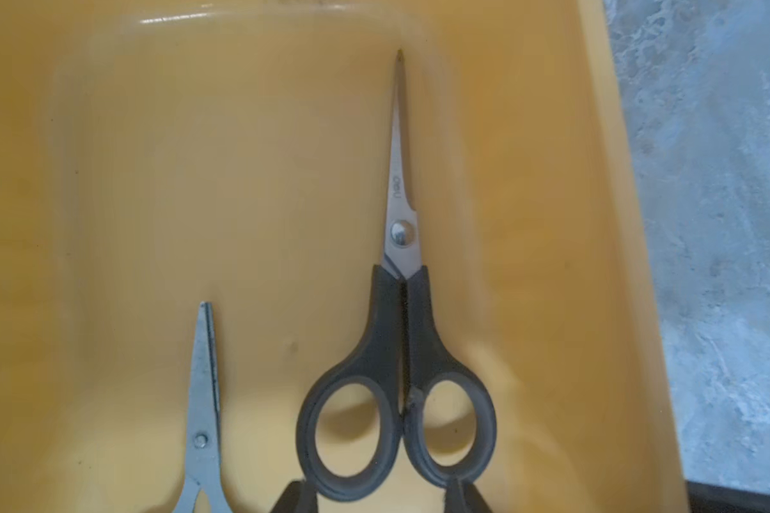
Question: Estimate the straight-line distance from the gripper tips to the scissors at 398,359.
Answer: About 0.043 metres.

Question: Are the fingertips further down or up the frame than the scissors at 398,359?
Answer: Down.

